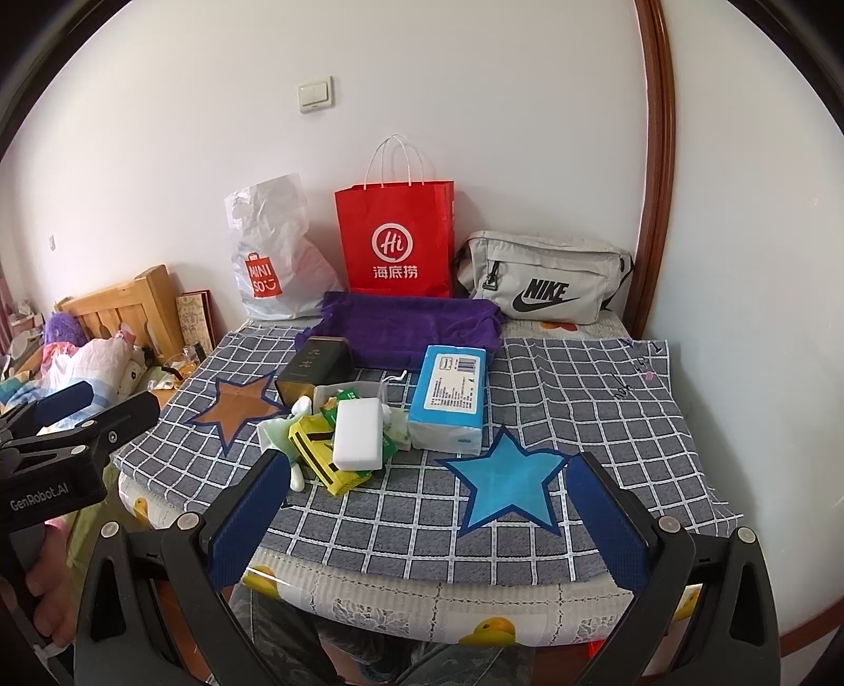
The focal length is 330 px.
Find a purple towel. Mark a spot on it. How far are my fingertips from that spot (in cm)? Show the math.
Where the fingertips would meet: at (431, 448), depth: about 12.9 cm
Purple towel: at (391, 332), depth: about 64.2 cm
Ahead = object depth - fingertip depth = 64.2 - 12.9 = 51.3 cm
Right of the fingertips: about -7.6 cm
Down from the fingertips: about -9.0 cm
Distance = sqrt(ahead^2 + right^2 + down^2) = sqrt(51.3^2 + (-7.6)^2 + (-9.0)^2) = 52.6 cm
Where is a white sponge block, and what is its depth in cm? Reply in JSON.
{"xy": [358, 427], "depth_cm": 35.3}
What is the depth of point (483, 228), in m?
0.718
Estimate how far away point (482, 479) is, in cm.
36.7
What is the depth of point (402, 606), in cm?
24.9
